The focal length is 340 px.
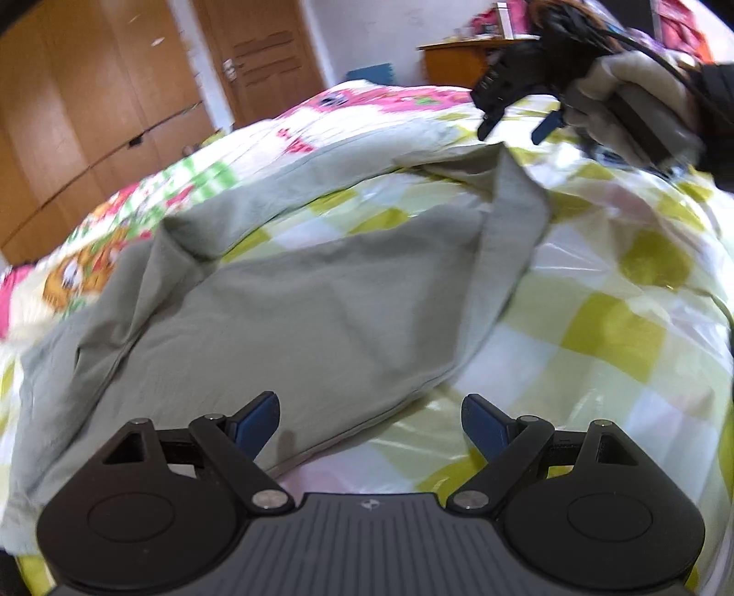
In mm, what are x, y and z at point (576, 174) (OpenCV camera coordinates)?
(220, -150, 291)

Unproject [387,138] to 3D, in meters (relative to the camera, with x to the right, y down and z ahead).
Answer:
(0.028, -0.269, 0.465)

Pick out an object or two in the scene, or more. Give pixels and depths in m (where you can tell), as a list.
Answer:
- door (266, 64): 2.112 m
- wooden wardrobe (69, 115)

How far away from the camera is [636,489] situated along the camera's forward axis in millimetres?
49

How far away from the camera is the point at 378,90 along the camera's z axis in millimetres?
971

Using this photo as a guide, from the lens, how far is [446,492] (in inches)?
5.21

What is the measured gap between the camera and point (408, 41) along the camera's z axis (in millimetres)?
1703

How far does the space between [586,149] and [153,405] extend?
1.825 ft

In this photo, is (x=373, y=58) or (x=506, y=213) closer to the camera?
(x=506, y=213)

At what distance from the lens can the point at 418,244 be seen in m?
0.25

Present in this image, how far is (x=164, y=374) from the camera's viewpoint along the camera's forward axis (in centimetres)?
21.4

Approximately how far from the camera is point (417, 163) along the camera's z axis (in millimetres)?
362

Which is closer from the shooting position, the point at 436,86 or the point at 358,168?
the point at 358,168

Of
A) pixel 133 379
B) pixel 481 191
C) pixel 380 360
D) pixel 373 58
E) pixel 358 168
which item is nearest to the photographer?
pixel 380 360

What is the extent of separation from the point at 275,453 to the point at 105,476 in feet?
0.37

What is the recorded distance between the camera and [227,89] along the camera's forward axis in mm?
2045

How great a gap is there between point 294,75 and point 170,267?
9.410ft

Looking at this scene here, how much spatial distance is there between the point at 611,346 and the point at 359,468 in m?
0.15
